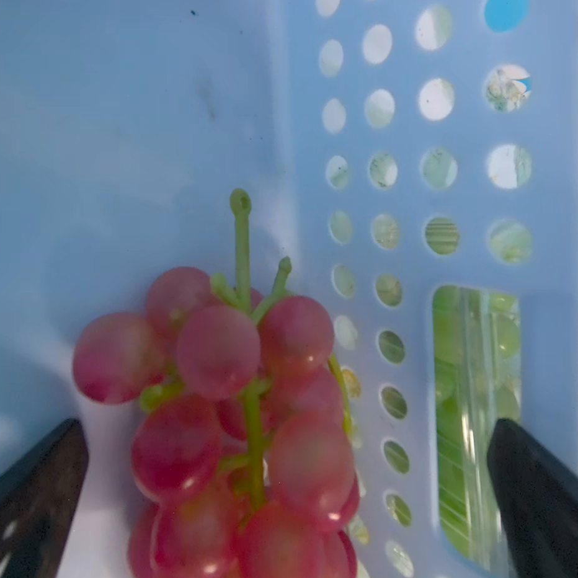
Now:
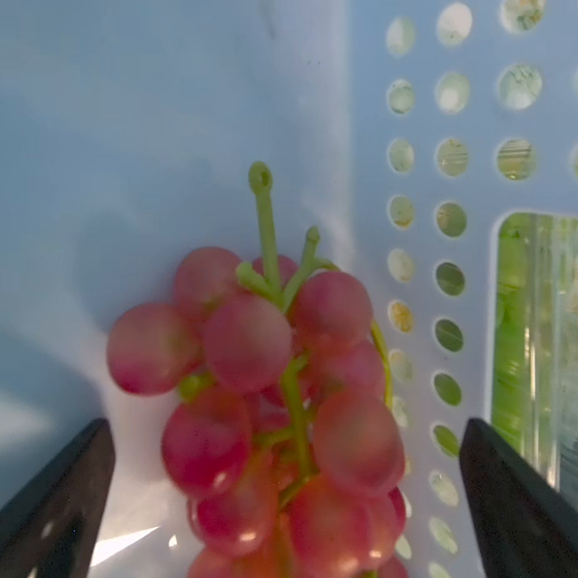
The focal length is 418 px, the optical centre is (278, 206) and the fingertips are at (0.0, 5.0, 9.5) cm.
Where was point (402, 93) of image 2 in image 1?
[339, 169]
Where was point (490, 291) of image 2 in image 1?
[429, 359]
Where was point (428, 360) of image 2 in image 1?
[376, 426]
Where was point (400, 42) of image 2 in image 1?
[334, 122]
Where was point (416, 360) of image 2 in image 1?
[365, 426]
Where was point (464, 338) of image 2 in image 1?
[408, 405]
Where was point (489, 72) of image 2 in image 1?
[412, 154]
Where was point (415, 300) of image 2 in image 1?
[361, 367]
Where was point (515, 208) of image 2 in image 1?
[444, 281]
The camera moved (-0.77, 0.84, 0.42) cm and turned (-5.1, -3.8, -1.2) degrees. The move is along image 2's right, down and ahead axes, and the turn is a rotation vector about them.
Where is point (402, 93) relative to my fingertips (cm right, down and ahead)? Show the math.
Same point in image 1: (339, 169)
Lens distortion: small, but non-square pixels can throw off triangulation
Estimated depth ≈ 11.3 cm
Right of the camera ≈ 3.3 cm
Down from the camera ≈ -2.8 cm
From the fingertips = (right, down, depth) - fingertips = (3.3, -2.8, 11.3) - (0.0, 5.0, 9.5) = (3.3, -7.8, 1.8) cm
Between the fingers? no
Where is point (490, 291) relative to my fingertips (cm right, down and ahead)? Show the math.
Same point in image 1: (429, 359)
Lens distortion: small
With the camera's turn undone = (429, 359) rotated by (5.1, 3.8, 1.2) degrees = (453, 325)
Disparity in x = 453 - 490 = -37 px
Pixels from centre = 453 - 278 = 175 px
Depth = (focal length * move right - pixels from centre * move ahead) / disparity = (418 * (-0.77) - 175 * 0.42) / (-37) = (-321.86 - 73.5) / (-37) = -395.36 / (-37) = 10.7 cm
Right of the camera ≈ 5.4 cm
Down from the camera ≈ 2.0 cm
From the fingertips = (right, down, depth) - fingertips = (5.4, 2.0, 10.7) - (0.0, 5.0, 9.5) = (5.4, -3.0, 1.2) cm
Between the fingers? no
